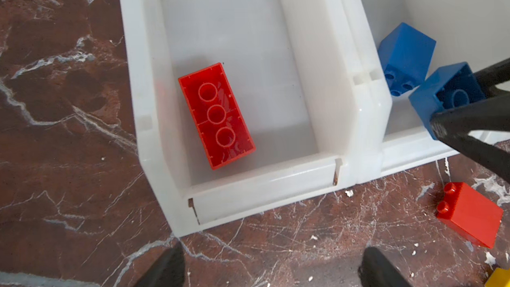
Q1. If someone looked at this image through the back of the sheet, on which side of the blue brick at (407,47) would they see the yellow lego at (504,285), right or left?
A1. left

Q2. Were the wrist camera rolled upside down about its lens axis, would the long red lego at (215,113) show up to the right or left of the blue brick at (407,47)?
A2. right

Q3. If the photo were rotated 90 degrees clockwise, would the long red lego at (215,113) appear above or below the yellow lego at (504,285)?
A3. above

